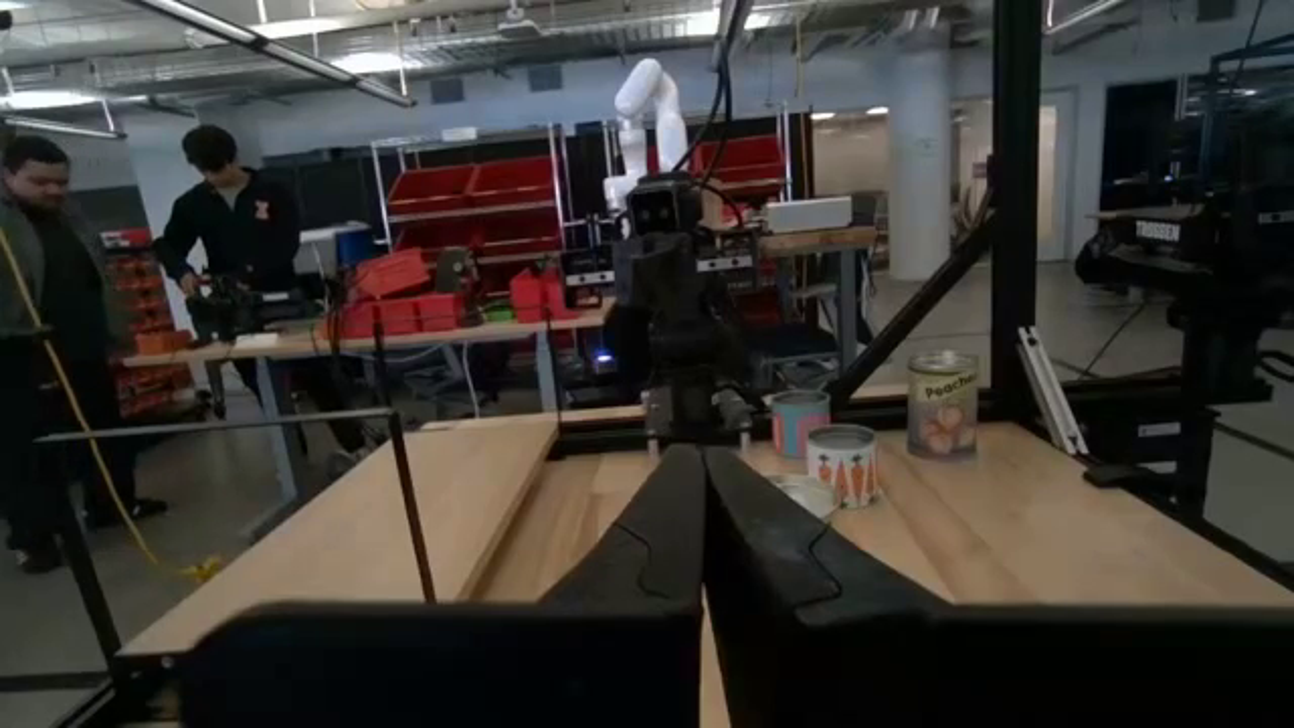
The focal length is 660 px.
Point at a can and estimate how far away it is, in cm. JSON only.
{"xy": [941, 373], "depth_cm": 64.6}
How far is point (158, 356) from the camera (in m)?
2.652
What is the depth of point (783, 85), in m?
4.290
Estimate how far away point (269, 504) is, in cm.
298.7
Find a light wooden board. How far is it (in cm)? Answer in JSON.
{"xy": [334, 557], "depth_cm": 48.7}
